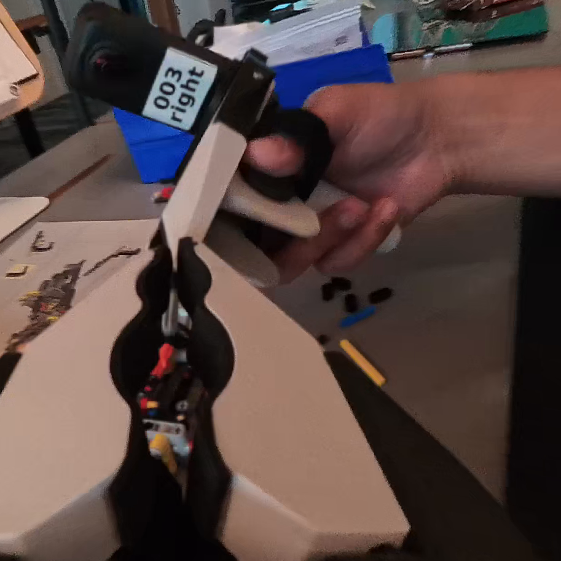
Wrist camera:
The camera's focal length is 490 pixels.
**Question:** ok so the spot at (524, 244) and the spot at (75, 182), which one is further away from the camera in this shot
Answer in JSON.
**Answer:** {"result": "spot at (75, 182)"}

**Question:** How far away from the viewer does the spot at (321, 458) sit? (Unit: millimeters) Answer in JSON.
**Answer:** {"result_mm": 77}

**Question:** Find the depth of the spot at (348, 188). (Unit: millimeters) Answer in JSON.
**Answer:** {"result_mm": 285}

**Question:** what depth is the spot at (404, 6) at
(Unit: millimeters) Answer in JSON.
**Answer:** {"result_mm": 1262}

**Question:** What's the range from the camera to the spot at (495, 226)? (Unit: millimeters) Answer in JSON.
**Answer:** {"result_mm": 402}

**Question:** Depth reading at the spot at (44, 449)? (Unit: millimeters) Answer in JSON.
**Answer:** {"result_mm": 68}

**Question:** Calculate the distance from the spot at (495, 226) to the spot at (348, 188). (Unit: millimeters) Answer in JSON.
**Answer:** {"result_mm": 164}

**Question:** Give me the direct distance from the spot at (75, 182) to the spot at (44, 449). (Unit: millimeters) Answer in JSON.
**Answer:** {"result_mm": 631}

